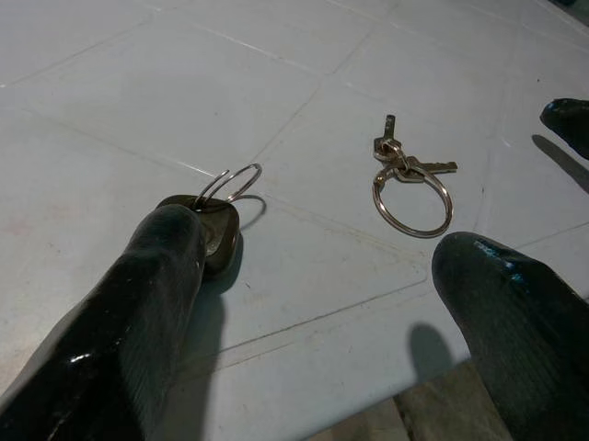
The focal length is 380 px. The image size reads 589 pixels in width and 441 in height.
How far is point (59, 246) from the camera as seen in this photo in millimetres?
126

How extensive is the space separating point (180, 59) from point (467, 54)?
233 millimetres

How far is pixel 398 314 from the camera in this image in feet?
0.479

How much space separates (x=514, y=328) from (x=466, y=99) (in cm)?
23.3

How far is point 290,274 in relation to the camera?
5.72 inches

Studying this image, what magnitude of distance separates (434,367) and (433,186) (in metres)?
0.096

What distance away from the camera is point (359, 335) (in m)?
0.137

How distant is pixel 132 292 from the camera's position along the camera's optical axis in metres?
0.064

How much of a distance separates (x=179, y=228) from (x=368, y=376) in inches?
3.32

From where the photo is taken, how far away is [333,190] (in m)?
0.179

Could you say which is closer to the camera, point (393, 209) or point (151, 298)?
point (151, 298)

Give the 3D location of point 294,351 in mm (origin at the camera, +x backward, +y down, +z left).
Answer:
(-127, 45, 1)

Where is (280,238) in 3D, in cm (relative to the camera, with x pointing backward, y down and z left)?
(-15.5, 0.8, 0.7)

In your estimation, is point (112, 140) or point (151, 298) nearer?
point (151, 298)

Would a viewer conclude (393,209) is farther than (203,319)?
Yes

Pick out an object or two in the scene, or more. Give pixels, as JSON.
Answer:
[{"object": "thin ring", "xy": [258, 169]}]

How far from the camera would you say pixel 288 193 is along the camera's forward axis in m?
0.171

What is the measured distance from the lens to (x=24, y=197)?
0.443 ft
